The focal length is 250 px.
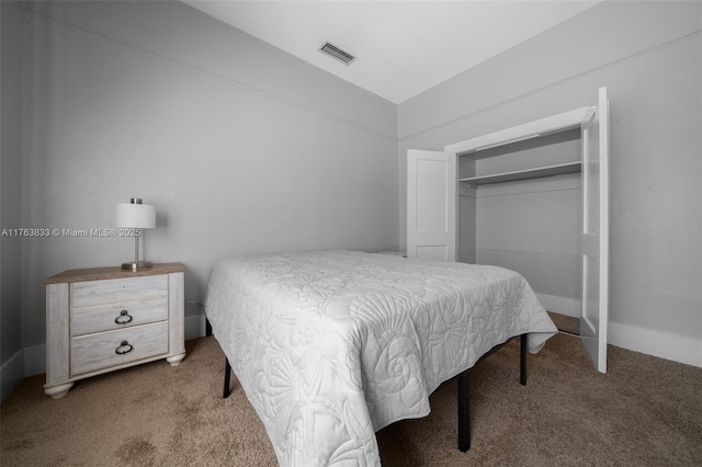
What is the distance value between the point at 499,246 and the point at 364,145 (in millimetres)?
2231

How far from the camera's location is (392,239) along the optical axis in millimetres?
3852

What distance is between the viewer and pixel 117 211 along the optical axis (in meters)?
1.68

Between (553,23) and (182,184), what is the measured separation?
377cm

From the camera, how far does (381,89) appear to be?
3559 mm

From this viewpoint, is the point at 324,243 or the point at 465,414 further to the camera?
the point at 324,243

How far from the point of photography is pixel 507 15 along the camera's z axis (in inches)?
93.2

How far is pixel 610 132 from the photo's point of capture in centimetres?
219

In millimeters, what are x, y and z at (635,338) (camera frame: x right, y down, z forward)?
(2276, 837, 2035)

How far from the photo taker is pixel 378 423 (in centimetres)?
71

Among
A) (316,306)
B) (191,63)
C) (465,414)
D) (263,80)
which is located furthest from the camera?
(263,80)

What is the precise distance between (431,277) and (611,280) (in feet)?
6.83

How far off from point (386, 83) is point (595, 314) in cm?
331

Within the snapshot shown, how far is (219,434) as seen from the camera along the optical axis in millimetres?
1160

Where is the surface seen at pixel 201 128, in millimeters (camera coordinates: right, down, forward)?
(-1337, -936, 2273)

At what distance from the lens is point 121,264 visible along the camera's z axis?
1919 mm

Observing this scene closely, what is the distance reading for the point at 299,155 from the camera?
288 centimetres

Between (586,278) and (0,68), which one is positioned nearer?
(0,68)

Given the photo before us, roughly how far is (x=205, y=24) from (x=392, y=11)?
5.57 feet

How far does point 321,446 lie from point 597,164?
2.39m

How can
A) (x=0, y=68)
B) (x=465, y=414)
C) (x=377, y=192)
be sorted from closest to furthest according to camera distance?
1. (x=465, y=414)
2. (x=0, y=68)
3. (x=377, y=192)

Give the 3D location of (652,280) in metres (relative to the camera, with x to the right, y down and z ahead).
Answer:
(2.36, 0.37, 2.00)

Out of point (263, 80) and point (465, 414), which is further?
point (263, 80)
